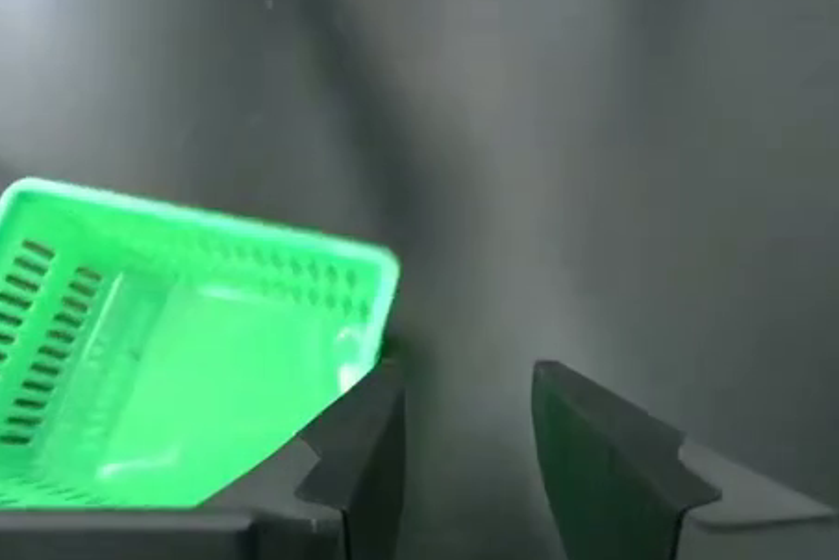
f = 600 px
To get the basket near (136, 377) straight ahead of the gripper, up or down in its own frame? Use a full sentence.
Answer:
In the gripper's frame, pointing straight at the basket near (136, 377) requires the gripper to move down.
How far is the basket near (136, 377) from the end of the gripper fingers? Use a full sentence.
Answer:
The separation between the fingertips and the basket near (136, 377) measures 18.7 cm.
